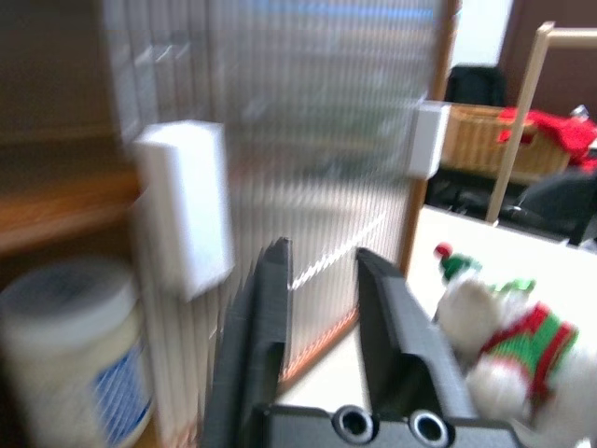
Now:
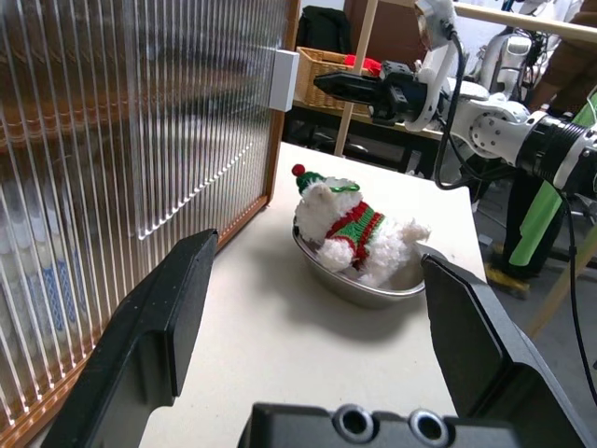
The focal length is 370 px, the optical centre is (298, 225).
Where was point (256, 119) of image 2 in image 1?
[391, 185]
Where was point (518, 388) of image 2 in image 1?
on the gripper
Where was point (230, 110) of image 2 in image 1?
[360, 175]
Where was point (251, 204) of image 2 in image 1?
hidden
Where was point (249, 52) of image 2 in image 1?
[385, 109]
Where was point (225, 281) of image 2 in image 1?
[339, 383]
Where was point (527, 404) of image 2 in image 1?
on the gripper
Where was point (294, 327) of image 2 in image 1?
out of view
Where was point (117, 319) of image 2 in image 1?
on the gripper
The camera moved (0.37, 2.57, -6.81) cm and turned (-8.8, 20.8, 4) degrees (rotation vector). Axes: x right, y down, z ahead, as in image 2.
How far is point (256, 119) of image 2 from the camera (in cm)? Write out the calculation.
Same point in image 1: (391, 185)
Lens distortion: small
Without the rotation = (391, 185) rotated by (8.8, -20.8, -4) degrees = (250, 125)
Disparity in x = 250 - 256 = -6 px, too small to triangulate
Depth by eye: about 38.5 cm
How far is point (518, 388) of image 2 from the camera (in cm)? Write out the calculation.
Same point in image 1: it moves with the camera, so can't triangulate
Depth by eye: about 6.9 cm
